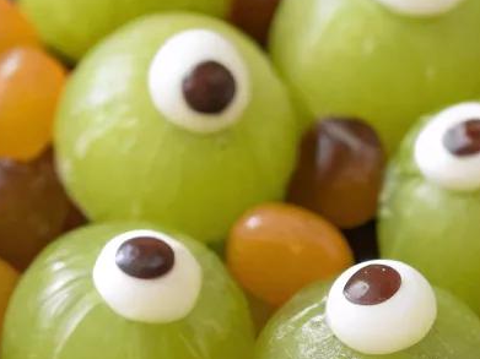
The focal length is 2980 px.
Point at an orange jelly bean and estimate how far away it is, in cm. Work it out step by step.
Pixel: (285, 251)
Edge pixels: (226, 256), (349, 246)
Apparent span = √((349 - 226)² + (256 - 246)²) = 123 px
True span ≈ 1.3 cm
Depth = focal length · true span / apparent span = 2980 · 1.3 / 123 = 31.5 cm
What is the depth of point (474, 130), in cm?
31.0
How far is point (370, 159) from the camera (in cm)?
32.4
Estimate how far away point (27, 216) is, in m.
0.332
